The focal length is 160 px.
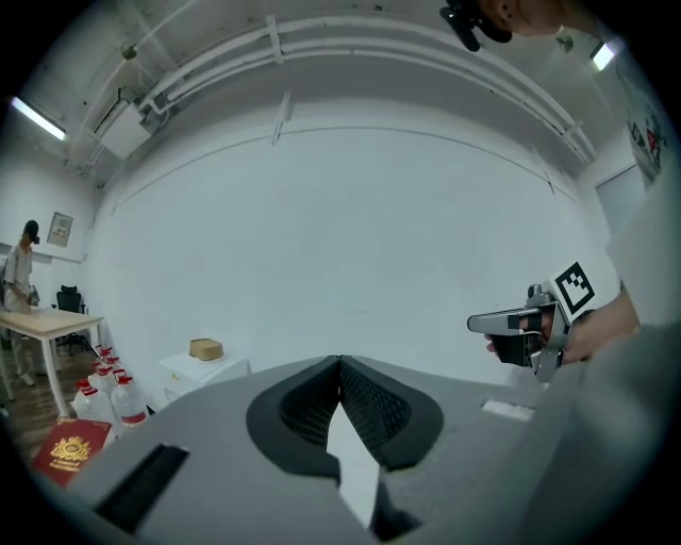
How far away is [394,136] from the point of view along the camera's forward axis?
31.52 inches

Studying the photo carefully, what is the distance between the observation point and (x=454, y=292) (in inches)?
26.36

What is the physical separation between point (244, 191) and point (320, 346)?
3.122 ft

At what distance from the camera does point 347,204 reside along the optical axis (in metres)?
0.756

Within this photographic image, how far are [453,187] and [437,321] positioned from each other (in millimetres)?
748

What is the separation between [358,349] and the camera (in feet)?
2.188

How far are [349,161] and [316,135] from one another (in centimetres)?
32.2

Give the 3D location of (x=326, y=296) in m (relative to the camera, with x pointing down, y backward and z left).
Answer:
(0.105, -0.705, 0.059)

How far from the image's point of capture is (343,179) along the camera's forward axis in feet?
2.544

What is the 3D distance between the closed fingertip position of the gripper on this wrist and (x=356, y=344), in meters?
0.623

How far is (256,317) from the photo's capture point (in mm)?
708

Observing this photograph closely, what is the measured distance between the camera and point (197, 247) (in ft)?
2.544

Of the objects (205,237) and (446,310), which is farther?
(205,237)

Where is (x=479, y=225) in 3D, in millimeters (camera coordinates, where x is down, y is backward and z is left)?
(-266, -704, -776)

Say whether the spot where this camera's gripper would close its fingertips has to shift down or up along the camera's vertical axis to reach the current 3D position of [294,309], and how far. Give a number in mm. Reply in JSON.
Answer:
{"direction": "down", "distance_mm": 112}

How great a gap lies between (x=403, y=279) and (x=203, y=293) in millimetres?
1055

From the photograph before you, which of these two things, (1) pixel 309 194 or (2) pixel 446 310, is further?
(1) pixel 309 194

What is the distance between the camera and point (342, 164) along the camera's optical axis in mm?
788

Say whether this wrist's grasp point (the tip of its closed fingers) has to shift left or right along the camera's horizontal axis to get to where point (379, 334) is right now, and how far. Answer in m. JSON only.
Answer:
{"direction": "right", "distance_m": 0.168}

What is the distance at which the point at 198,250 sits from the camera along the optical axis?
772mm

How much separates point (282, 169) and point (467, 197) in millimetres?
1084

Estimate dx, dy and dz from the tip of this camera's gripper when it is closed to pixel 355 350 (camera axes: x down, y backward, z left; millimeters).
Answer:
(292, -557, -65)

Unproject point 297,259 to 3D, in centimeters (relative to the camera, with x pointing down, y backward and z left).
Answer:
(-6.5, -73.3, 19.6)

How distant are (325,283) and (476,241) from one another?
0.822 meters

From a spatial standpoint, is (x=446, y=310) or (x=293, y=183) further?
(x=293, y=183)
